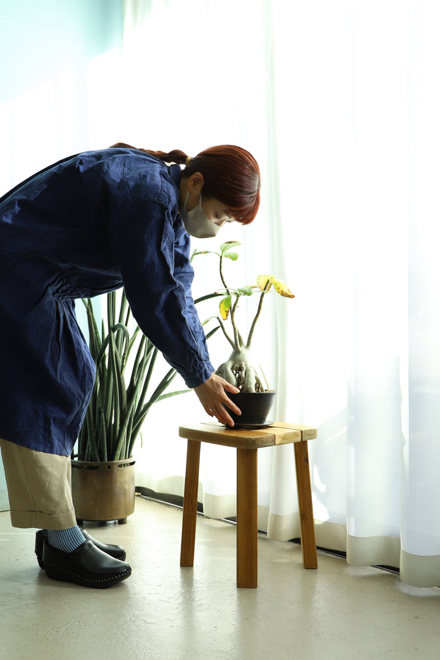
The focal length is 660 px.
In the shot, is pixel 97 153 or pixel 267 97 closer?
pixel 97 153

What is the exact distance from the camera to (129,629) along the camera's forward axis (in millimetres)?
1474

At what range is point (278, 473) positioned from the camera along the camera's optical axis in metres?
2.16

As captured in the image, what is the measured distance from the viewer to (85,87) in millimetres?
3000

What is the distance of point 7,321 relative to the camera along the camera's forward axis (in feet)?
5.44

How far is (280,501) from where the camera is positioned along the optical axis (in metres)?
2.17

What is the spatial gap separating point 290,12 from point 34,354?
1.44 m

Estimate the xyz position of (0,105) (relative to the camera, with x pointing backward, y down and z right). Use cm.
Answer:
(-265, -91, -89)

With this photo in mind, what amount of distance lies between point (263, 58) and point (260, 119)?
0.21m

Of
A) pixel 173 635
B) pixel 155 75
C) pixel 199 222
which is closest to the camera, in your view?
pixel 173 635

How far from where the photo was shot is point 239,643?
1.42 metres

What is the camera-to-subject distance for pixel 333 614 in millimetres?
1603

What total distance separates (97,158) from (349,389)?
966 mm

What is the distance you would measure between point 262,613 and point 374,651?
288 millimetres

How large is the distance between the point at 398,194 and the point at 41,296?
3.42ft

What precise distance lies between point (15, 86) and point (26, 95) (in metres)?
0.06

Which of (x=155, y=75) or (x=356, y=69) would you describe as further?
(x=155, y=75)

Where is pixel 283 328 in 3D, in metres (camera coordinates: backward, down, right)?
(-2.19, -0.01, 0.21)

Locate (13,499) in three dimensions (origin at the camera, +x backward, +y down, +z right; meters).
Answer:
(-1.76, 0.46, -0.56)

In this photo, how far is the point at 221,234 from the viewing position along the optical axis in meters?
2.58

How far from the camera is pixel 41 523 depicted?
5.72ft

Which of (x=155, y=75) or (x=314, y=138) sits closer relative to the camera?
(x=314, y=138)

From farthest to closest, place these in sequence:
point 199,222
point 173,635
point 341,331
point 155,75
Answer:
point 155,75 > point 341,331 > point 199,222 > point 173,635
